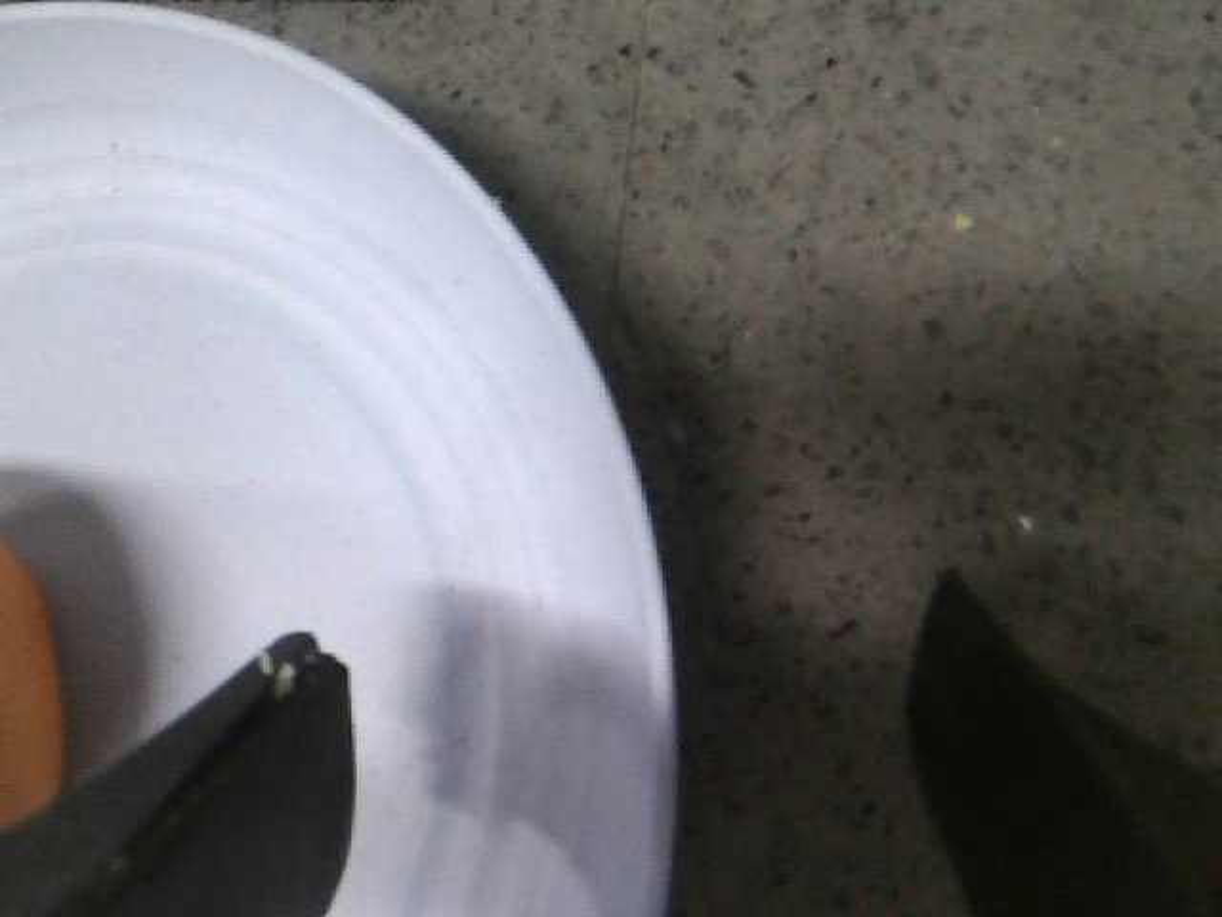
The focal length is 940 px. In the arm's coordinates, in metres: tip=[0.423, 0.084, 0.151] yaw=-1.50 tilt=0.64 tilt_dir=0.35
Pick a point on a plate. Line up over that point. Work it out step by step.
Plate: at (302, 396)
Where the gripper would land: (631, 694)
Gap right in the picture ≈ -0.062 m
Gap up in the picture ≈ 0.050 m
Picture right, in the arm's axes = (cos(yaw), sin(yaw)) = (cos(-1.50), sin(-1.50)) = (0.071, -0.997)
Picture up, in the arm's axes = (-sin(yaw), cos(yaw)) = (0.997, 0.071)
Move = gap right × picture right + gap up × picture up = -0.062 × (0.071, -0.997) + 0.050 × (0.997, 0.071) = (0.045, 0.065) m
Target = tip + move = (0.423, 0.084) + (0.045, 0.065) = (0.468, 0.149) m
Distance to move = √(0.045² + 0.065²) = 0.079 m
Lined up already (within 0.02 m)? 0.079 ≥ 0.02, so no
